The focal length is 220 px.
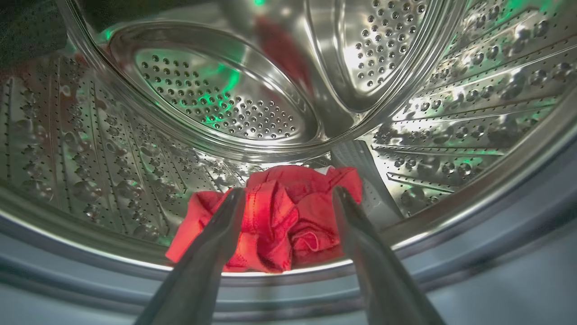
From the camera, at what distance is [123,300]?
0.136 m

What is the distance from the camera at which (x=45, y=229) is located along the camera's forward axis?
132 millimetres

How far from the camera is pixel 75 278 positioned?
0.133 meters

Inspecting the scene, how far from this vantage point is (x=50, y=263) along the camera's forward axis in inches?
5.02
